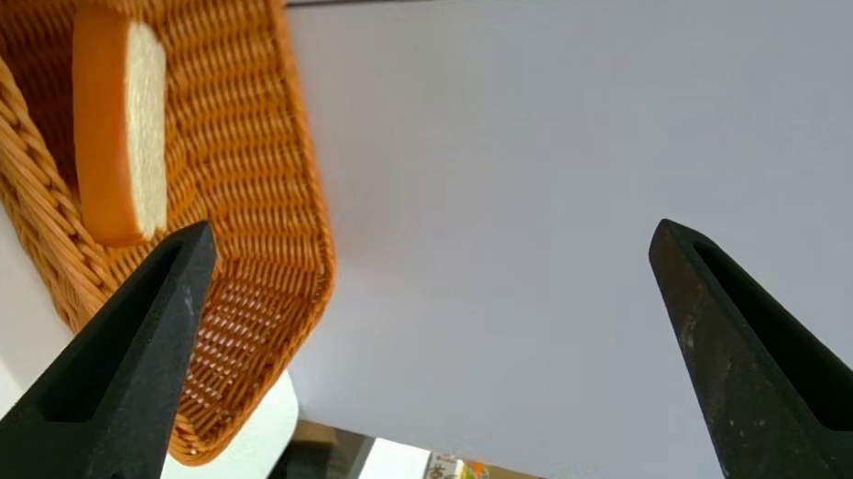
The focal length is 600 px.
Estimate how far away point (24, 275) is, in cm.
31.5
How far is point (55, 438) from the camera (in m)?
0.069
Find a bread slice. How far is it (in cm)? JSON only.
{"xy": [120, 57], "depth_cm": 23.3}
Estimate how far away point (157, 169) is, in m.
0.297
